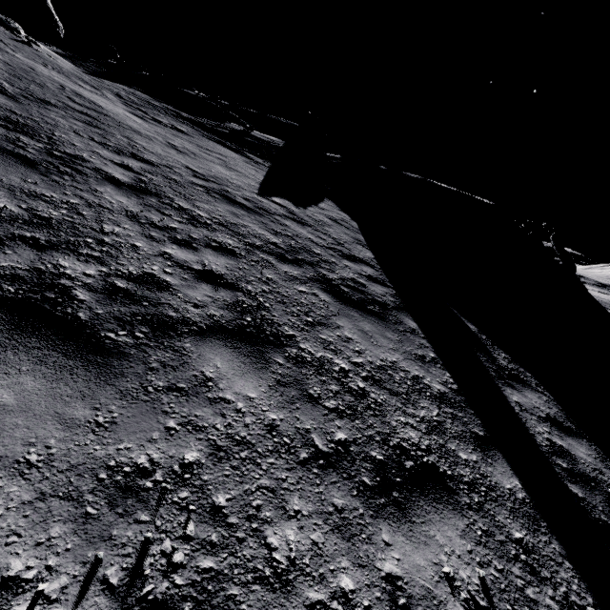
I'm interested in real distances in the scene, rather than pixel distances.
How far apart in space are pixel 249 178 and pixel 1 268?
9.00 meters

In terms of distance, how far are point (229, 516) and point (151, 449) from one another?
66cm

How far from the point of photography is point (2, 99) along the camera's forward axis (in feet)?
21.6

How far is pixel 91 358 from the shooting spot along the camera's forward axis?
238cm

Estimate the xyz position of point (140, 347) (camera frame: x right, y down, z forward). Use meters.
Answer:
(-1.44, 0.37, 2.67)

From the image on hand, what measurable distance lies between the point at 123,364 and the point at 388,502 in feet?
7.85

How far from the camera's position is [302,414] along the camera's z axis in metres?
2.81

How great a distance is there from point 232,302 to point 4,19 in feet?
65.1

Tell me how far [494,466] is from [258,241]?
502cm

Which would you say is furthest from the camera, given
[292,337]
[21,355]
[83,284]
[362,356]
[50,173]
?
[50,173]

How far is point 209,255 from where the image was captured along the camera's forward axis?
4645 millimetres

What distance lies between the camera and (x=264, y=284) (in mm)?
4625

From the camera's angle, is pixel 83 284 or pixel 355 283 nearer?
pixel 83 284

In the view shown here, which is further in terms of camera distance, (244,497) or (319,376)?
(319,376)

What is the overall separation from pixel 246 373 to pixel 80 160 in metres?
5.60

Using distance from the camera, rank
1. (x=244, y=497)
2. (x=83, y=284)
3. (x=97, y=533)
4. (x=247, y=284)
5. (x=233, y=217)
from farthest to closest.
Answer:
(x=233, y=217) → (x=247, y=284) → (x=83, y=284) → (x=244, y=497) → (x=97, y=533)

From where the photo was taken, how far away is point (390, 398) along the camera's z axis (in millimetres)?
3568

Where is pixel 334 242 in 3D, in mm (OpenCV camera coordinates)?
(797, -1711, 8359)

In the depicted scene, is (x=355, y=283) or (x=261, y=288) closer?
(x=261, y=288)

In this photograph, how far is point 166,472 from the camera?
1937mm

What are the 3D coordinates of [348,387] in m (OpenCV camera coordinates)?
(0.49, 0.92, 3.41)

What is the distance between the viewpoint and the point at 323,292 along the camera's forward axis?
530 centimetres

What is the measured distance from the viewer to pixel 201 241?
4.95 metres
